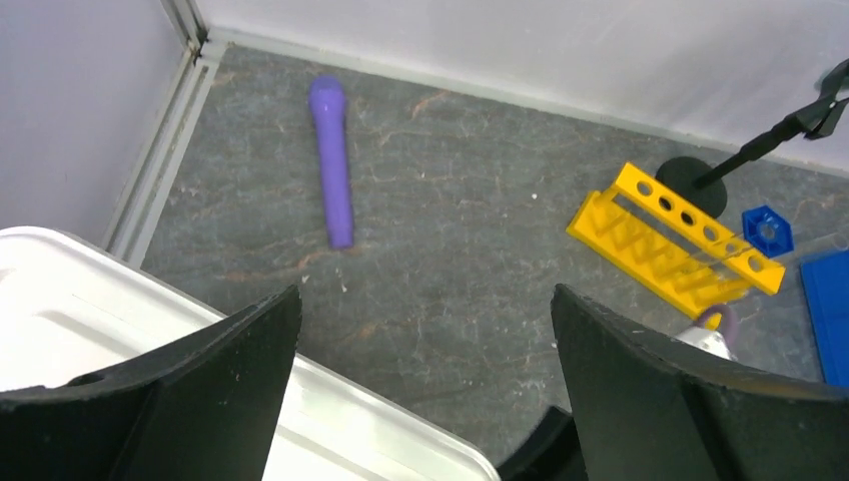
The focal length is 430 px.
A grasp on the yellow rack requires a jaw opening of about 12 centimeters.
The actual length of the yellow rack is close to 23 centimeters.
